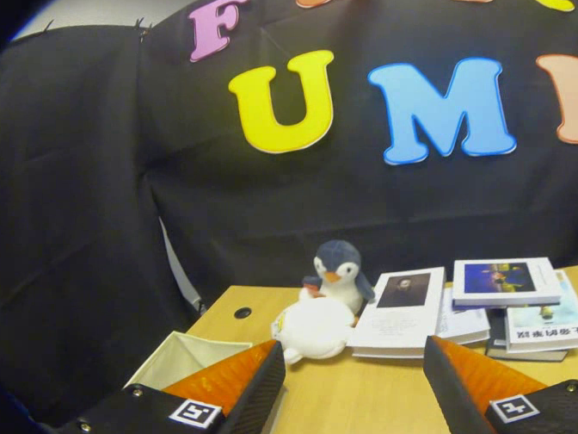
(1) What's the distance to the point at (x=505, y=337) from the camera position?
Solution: 35.5cm
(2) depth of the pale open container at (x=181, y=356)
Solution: 48.7cm
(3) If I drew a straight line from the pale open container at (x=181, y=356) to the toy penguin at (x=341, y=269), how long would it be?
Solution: 40.2cm
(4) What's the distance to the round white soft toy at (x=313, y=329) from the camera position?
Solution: 50.6cm
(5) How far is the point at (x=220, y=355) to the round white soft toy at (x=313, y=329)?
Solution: 18.9cm
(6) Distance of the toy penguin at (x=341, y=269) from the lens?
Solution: 57.0cm
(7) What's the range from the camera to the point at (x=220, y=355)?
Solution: 44.0cm
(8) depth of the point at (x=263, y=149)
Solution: 82.2cm
